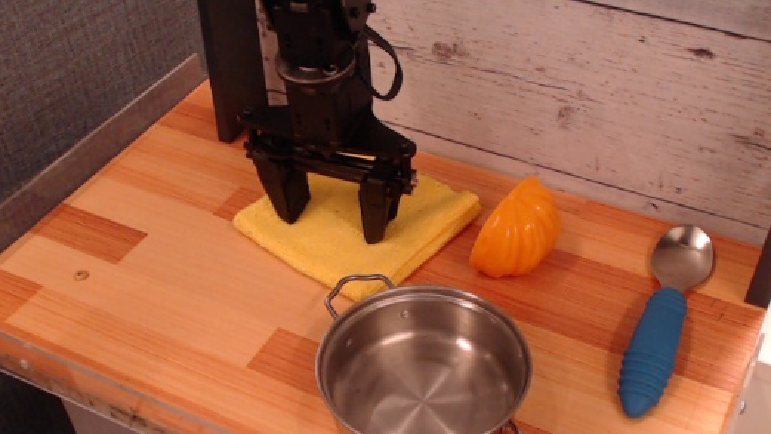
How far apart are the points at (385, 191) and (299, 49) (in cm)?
8.7
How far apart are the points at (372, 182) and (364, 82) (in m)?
0.055
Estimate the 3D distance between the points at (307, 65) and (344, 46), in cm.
2.2
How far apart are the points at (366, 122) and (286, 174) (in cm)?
5.8
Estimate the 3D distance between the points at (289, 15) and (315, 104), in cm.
4.9
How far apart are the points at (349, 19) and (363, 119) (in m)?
0.071
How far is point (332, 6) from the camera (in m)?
0.426
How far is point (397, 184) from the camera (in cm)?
48.4
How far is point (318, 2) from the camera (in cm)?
42.1
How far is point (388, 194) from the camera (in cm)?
48.7
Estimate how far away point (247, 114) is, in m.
0.499
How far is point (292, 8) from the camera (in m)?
0.424
